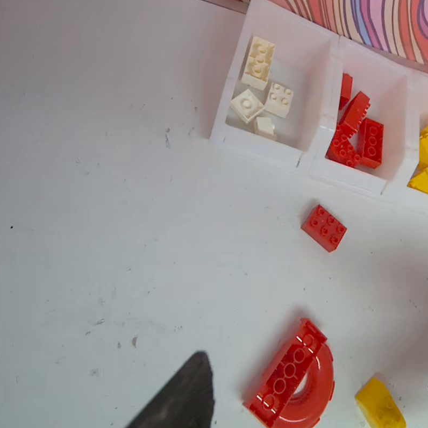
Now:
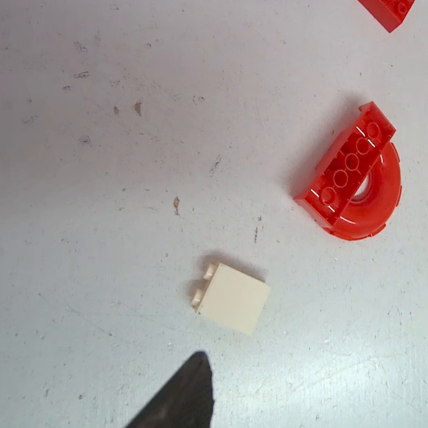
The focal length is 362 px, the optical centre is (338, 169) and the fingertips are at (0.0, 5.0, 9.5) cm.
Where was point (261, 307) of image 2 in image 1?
out of view
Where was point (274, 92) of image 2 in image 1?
[235, 314]
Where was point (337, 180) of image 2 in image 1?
[277, 388]
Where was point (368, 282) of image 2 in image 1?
out of view
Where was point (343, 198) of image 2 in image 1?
[282, 400]
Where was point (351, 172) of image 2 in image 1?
[289, 378]
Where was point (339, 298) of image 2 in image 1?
out of view
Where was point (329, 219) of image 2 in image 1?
[269, 420]
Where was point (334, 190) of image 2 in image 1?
[273, 396]
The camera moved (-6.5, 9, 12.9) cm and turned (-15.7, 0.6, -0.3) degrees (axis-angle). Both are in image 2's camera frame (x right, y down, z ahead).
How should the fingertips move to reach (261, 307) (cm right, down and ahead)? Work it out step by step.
In image 1: out of view, so can't triangulate
Depth by eye ≈ 23.9 cm
Right of the camera ≈ -5.1 cm
Down from the camera ≈ 8.5 cm
Offset = (right, down, depth) - fingertips = (-5.1, 8.5, 23.9) - (0.0, 5.0, 9.5) = (-5.1, 3.5, 14.4) cm
Between the fingers? no
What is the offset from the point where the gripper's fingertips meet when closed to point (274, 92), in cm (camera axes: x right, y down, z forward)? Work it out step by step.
In image 1: (235, 314)
Lens distortion: small, but non-square pixels can throw off triangulation
Depth by eye ≈ 27.8 cm
Right of the camera ≈ -4.9 cm
Down from the camera ≈ -5.5 cm
Offset = (right, down, depth) - fingertips = (-4.9, -5.5, 27.8) - (0.0, 5.0, 9.5) = (-4.9, -10.5, 18.3) cm
Between the fingers? no
